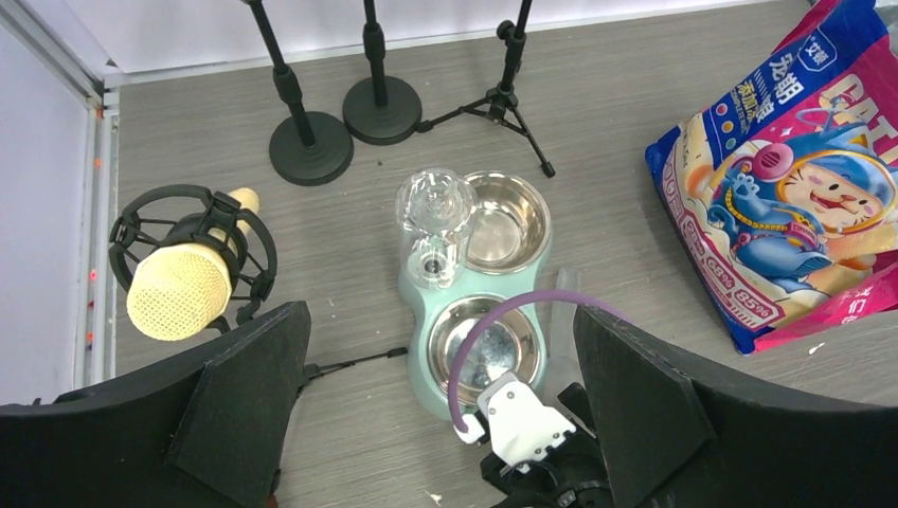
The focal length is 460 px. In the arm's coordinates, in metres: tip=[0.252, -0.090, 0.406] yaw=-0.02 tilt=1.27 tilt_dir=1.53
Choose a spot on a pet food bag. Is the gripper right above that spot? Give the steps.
Pet food bag: at (774, 168)
Spot straight below the gripper: (423, 406)
Error right in the image: about 0.316 m
Error up in the image: about 0.192 m
Image right, in the arm's axes = (cos(yaw), sin(yaw)) = (cos(-0.02), sin(-0.02)) = (1.000, -0.020)
Image up, in the arm's axes = (-sin(yaw), cos(yaw)) = (0.020, 1.000)
Move = error right * image right + error up * image up = 0.316 * (1.000, -0.020) + 0.192 * (0.020, 1.000) = (0.320, 0.186) m
Goal = tip + move = (0.252, -0.090) + (0.320, 0.186) = (0.572, 0.096) m
Length of the move = sqrt(0.320^2 + 0.186^2) = 0.370 m
Lined up (within 0.02 m)? 0.370 >= 0.02, so no
